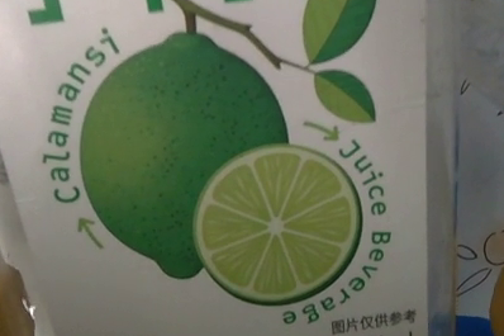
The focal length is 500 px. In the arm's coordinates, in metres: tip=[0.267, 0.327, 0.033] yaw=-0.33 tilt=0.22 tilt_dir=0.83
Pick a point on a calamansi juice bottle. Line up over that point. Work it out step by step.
Calamansi juice bottle: pixel (171, 124)
Where the gripper would land: (262, 291)
Offset right in the image ≈ -0.013 m
Offset up in the image ≈ 0.040 m
Image right, in the arm's axes = (cos(yaw), sin(yaw)) = (cos(-0.33), sin(-0.33)) = (0.946, -0.324)
Image up, in the arm's axes = (-sin(yaw), cos(yaw)) = (0.324, 0.946)
Move = offset right · image right + offset up · image up = -0.013 · (0.946, -0.324) + 0.040 · (0.324, 0.946) = (0.001, 0.042) m
Target = tip + move = (0.267, 0.327) + (0.001, 0.042) = (0.268, 0.369) m
Distance to move = √(0.001² + 0.042²) = 0.042 m
Lined up before the move (within 0.02 m)? 0.042 ≥ 0.02, so no
